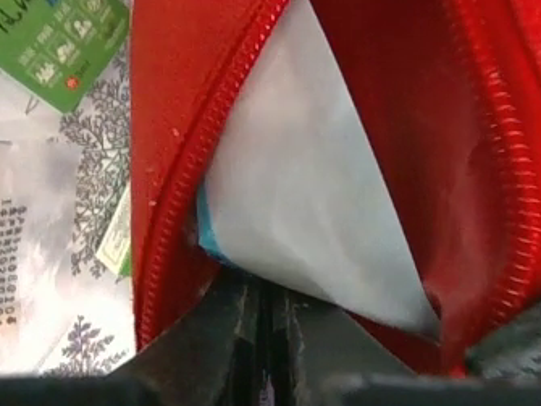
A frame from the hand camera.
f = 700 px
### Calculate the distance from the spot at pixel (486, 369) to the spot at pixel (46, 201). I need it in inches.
6.6

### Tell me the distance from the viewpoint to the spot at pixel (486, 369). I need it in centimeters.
8.4

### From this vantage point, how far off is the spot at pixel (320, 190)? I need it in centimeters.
10.3

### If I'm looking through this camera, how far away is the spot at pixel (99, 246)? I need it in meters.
0.244

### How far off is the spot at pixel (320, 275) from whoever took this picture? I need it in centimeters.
10.1

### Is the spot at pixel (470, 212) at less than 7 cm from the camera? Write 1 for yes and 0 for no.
0

